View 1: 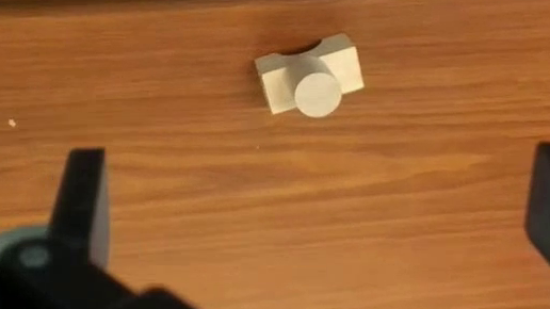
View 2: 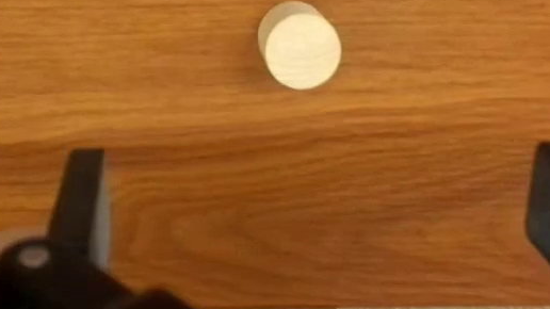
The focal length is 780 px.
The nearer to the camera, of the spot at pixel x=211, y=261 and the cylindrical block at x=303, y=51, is the cylindrical block at x=303, y=51.
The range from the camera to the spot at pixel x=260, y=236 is 0.369 meters.
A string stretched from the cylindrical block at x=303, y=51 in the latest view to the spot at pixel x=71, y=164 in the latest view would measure 0.167 meters.
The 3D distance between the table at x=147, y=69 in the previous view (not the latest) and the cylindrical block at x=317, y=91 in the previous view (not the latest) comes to 0.114 meters.
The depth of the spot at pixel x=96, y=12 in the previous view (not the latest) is 0.497 meters.
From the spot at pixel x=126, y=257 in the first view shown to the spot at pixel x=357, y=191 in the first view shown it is 0.177 meters.
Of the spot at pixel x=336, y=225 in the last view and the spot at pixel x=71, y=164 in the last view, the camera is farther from the spot at pixel x=336, y=225 in the last view.
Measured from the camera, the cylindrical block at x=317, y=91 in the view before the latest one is 0.501 meters away.
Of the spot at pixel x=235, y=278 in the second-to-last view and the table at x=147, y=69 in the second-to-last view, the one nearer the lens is the table at x=147, y=69 in the second-to-last view.
